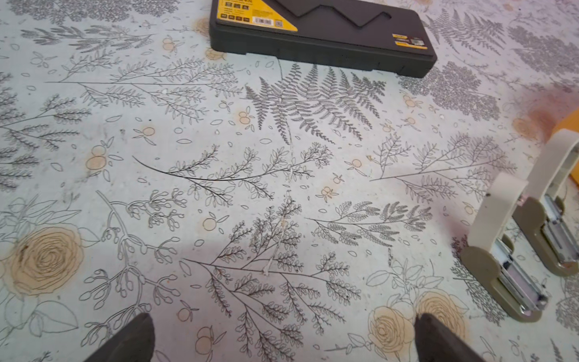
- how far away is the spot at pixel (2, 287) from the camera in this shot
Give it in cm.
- 15.4 cm
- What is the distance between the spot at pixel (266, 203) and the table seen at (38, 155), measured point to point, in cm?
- 16.6 cm
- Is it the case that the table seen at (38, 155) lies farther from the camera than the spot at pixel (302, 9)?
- Nope
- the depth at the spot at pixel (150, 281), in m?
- 0.170 m
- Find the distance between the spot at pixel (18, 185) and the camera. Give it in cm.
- 17.9 cm
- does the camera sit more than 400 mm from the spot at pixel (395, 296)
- Nope
